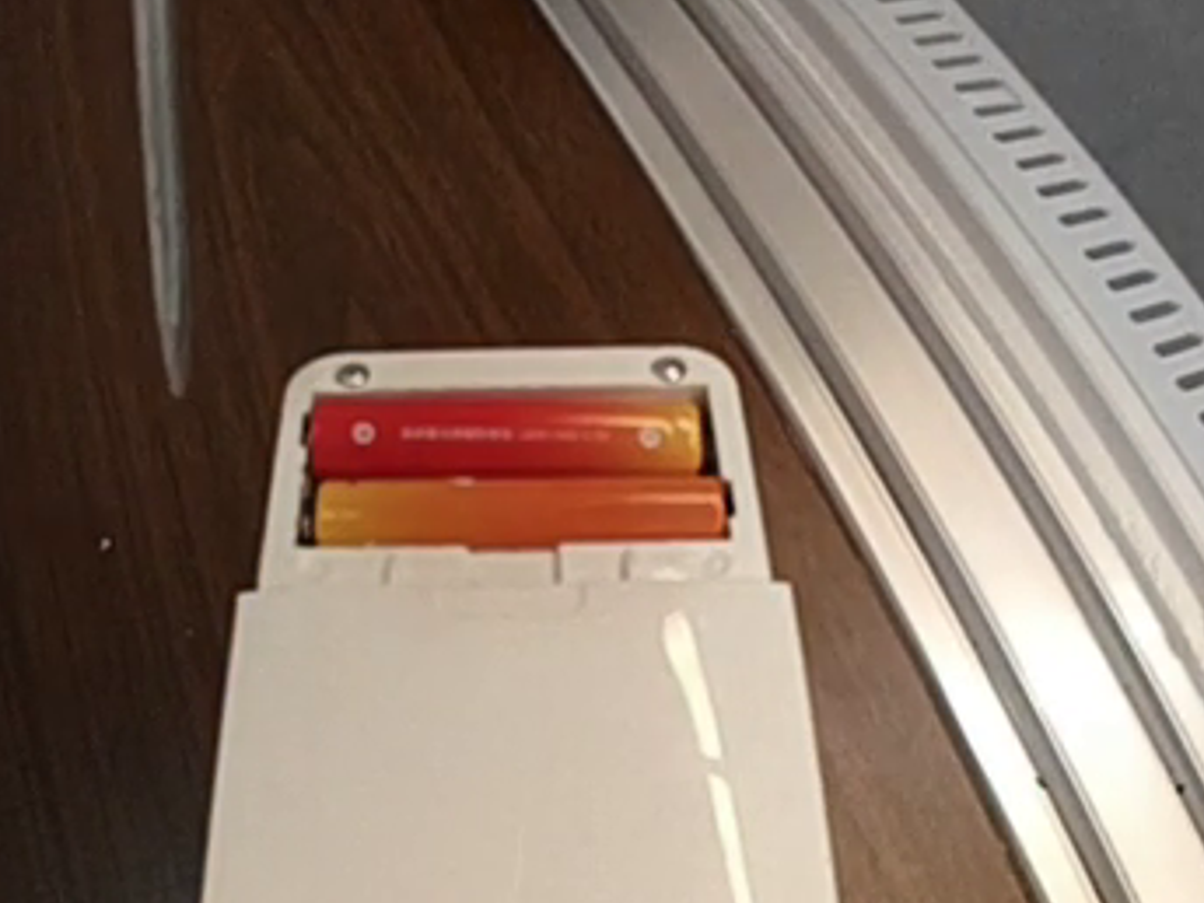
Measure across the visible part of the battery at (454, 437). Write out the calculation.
Actual size ≈ 4.2 cm
Edge pixels: (313, 437), (701, 437)
Apparent size = 701 − 313 = 388 px
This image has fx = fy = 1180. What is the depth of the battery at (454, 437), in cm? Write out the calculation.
Distance from the camera = focal length × actual size ÷ apparent size = 1180 × 4.2 ÷ 388 = 12.8 cm
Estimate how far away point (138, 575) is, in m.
0.25
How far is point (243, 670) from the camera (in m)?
0.11
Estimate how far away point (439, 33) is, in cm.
33.0
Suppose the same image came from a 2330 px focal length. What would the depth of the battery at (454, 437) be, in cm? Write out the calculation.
Distance from the camera = focal length × actual size ÷ apparent size = 2330 × 4.2 ÷ 388 = 25.2 cm
